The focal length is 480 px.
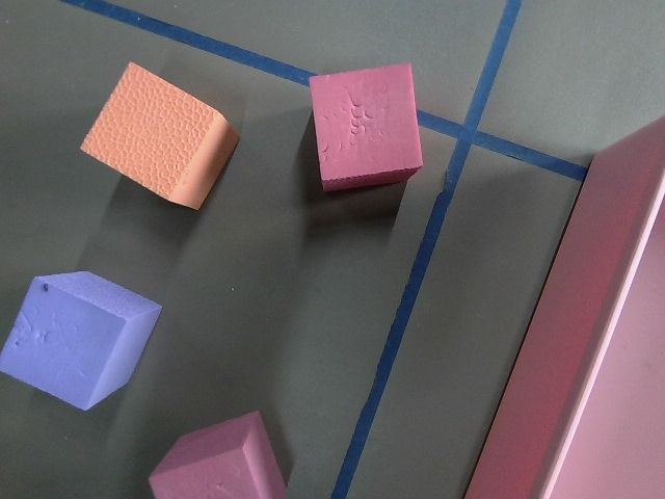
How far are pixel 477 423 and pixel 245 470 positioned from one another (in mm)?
162

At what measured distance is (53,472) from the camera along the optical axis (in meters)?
0.339

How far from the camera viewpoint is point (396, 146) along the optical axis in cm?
27.9

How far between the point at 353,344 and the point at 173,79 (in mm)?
225

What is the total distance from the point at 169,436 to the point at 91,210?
0.551ft

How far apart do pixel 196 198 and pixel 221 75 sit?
0.296 feet

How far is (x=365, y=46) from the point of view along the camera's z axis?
1.100 feet

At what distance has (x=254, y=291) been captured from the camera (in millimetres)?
337

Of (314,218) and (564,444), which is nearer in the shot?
(564,444)

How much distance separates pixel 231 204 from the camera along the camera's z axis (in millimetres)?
337

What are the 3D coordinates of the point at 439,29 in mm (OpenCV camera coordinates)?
(73, -152, 335)

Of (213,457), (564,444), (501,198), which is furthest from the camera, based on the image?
(501,198)

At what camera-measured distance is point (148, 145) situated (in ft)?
0.910

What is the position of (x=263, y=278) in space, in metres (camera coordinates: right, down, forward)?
(-0.049, 0.021, 0.337)

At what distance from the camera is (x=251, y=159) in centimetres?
33.6

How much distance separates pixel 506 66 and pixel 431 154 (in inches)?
3.17

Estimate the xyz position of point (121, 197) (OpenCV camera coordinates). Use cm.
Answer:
(-14.9, -3.6, 33.7)

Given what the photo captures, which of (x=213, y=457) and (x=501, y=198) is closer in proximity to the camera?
(x=213, y=457)

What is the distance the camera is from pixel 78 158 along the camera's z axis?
1.107 feet

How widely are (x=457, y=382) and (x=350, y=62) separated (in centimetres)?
23.5

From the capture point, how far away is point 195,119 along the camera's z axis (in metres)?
0.278

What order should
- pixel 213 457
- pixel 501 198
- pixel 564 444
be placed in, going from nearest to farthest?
pixel 564 444 → pixel 213 457 → pixel 501 198
